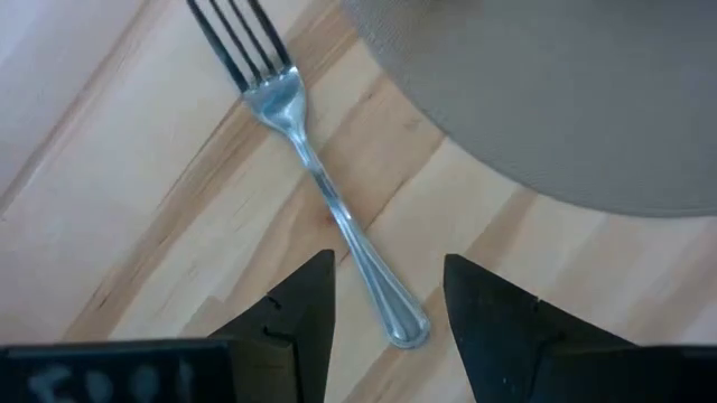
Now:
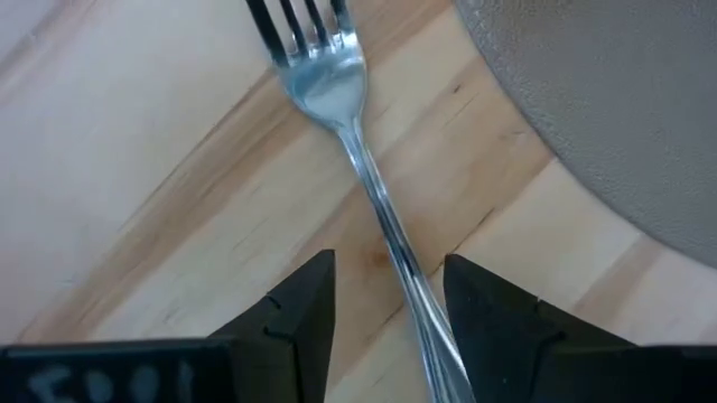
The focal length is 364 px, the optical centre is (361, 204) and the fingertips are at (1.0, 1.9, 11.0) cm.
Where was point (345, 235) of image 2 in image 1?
[302, 206]
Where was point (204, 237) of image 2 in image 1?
[208, 216]
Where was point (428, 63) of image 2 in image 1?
[348, 80]
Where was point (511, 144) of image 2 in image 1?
[414, 130]
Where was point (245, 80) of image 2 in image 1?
[224, 107]
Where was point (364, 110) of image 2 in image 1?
[306, 119]
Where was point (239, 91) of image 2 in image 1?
[220, 114]
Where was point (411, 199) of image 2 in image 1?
[346, 176]
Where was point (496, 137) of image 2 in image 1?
[402, 125]
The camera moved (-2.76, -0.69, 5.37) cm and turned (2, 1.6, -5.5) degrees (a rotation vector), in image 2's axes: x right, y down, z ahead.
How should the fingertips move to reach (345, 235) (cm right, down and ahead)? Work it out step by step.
Same point in image 1: (302, 206)
Lens distortion: small
Corrected for the turn = (302, 206) rotated by (-2, -1.6, 5.5) degrees = (291, 213)
Disparity in x = 291 - 345 = -54 px
Pixels from centre = 291 - 361 = -70 px
Depth = (focal length · move right - pixels from centre · move ahead) / disparity = (364 · (-2.76) - (-70) · 5.37) / (-54) = (-1004.64 - (-375.9)) / (-54) = -628.74 / (-54) = 11.6 cm
Right of the camera = (x - centre x) · depth / focal length = (345 - 361) · 11.6 / 364 = -0.5 cm
Down from the camera = (y - centre y) · depth / focal length = (235 - 204) · 11.6 / 364 = 1.0 cm
Offset = (right, down, depth) - fingertips = (-0.5, 1.0, 11.6) - (1.0, 1.9, 11.0) = (-1.5, -0.9, 0.6) cm
Between the fingers? maybe
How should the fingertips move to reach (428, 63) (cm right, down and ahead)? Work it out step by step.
Same point in image 1: (348, 80)
Lens distortion: small
Corrected for the turn = (348, 80) rotated by (-2, -1.6, 5.5) degrees = (349, 93)
Disparity in x = 349 - 428 = -79 px
Pixels from centre = 349 - 361 = -12 px
Depth = (focal length · move right - pixels from centre · move ahead) / disparity = (364 · (-2.76) - (-12) · 5.37) / (-79) = (-1004.64 - (-64.44)) / (-79) = -940.2 / (-79) = 11.9 cm
Right of the camera = (x - centre x) · depth / focal length = (428 - 361) · 11.9 / 364 = 2.2 cm
Down from the camera = (y - centre y) · depth / focal length = (63 - 204) · 11.9 / 364 = -4.6 cm
Offset = (right, down, depth) - fingertips = (2.2, -4.6, 11.9) - (1.0, 1.9, 11.0) = (1.2, -6.5, 0.9) cm
Between the fingers? no
